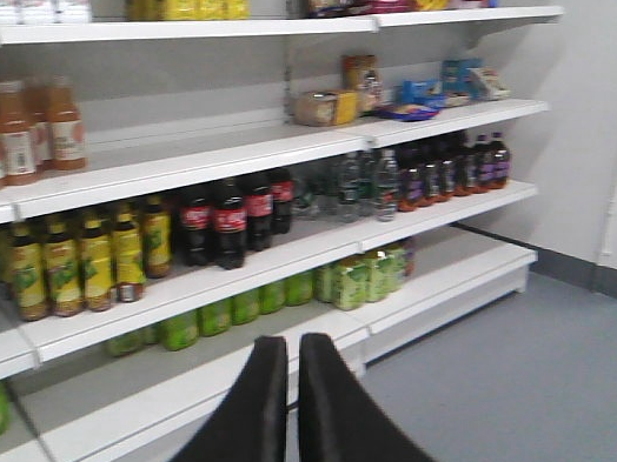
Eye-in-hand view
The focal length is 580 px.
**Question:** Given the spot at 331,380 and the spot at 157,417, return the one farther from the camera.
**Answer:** the spot at 157,417

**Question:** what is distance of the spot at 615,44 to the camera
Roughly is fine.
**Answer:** about 2.0 m

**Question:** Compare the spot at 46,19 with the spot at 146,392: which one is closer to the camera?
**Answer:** the spot at 46,19

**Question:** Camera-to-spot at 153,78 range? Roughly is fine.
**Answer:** about 1.4 m

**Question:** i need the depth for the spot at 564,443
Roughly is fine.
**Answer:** about 1.5 m

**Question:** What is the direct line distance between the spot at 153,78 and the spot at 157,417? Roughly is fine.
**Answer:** about 0.8 m

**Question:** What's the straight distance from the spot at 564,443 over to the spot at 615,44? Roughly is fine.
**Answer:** about 1.3 m

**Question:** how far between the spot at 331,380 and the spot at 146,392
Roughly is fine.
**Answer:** about 1.4 m

